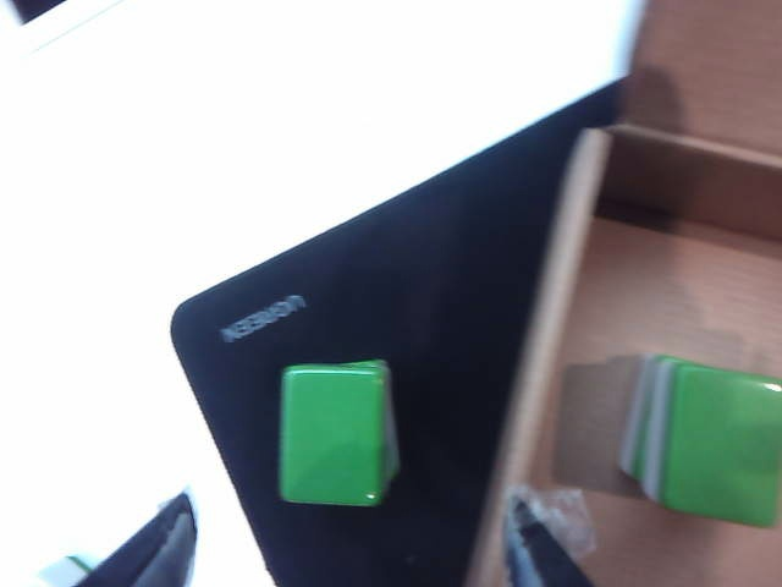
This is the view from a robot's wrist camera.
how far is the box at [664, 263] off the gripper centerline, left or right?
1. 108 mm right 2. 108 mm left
1.
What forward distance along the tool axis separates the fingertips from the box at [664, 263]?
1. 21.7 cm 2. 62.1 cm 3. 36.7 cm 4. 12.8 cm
4.
